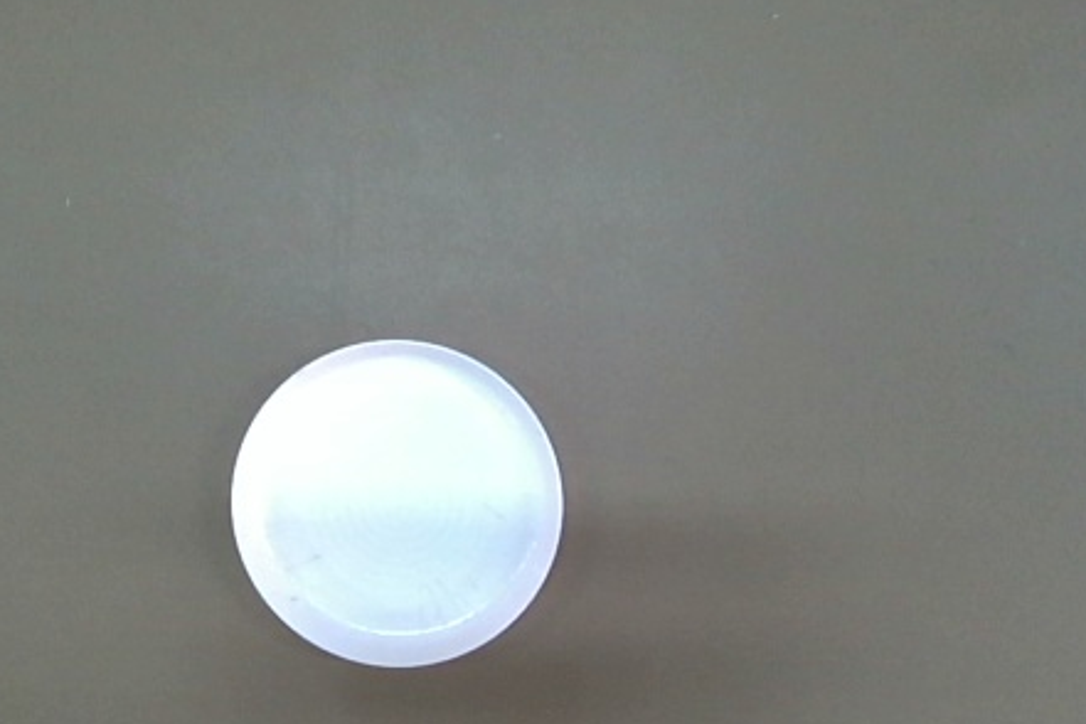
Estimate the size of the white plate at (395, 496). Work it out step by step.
True size ≈ 18.2 cm
Edge pixels: (232, 503), (560, 503)
Size in pixels = 560 - 232 = 328 px
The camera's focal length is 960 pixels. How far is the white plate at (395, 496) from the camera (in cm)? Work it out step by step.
Distance from the camera = focal length * true size / size in pixels = 960 * 18.2 / 328 = 53.3 cm
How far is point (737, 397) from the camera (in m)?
0.532
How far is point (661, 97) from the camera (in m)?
0.508
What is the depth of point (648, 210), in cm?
51.8
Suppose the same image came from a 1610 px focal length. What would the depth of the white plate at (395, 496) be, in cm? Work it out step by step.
Distance from the camera = focal length * true size / size in pixels = 1610 * 18.2 / 328 = 89.3 cm
